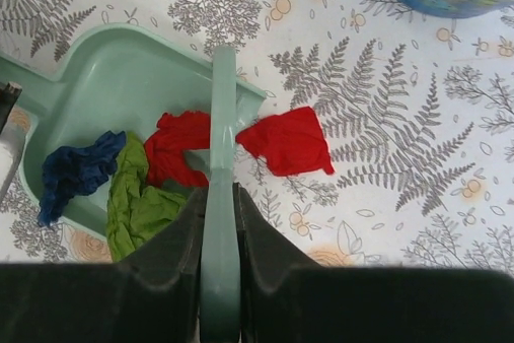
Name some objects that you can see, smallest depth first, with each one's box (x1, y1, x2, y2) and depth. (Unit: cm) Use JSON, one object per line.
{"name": "green cloth", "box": [106, 132, 187, 262], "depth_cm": 26.4}
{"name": "dark blue cloth", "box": [38, 131, 127, 226], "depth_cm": 27.0}
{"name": "red cloth", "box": [236, 107, 335, 177], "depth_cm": 27.4}
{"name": "red cloth", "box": [144, 112, 210, 187], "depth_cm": 27.5}

